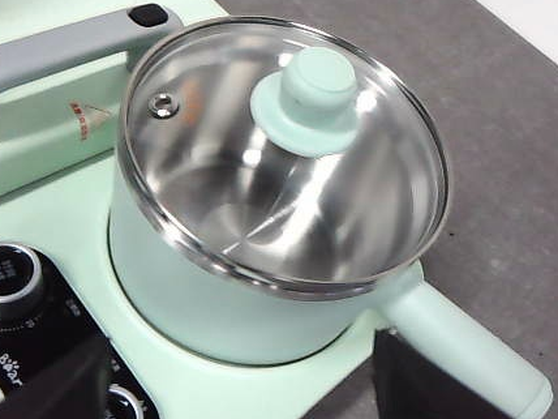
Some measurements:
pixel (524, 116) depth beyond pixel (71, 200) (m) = 0.263
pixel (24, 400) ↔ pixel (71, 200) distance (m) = 0.246
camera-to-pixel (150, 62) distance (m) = 0.273
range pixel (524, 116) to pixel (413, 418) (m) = 0.545
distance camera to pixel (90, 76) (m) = 0.326
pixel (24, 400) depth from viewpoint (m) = 0.090
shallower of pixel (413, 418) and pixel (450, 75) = pixel (413, 418)
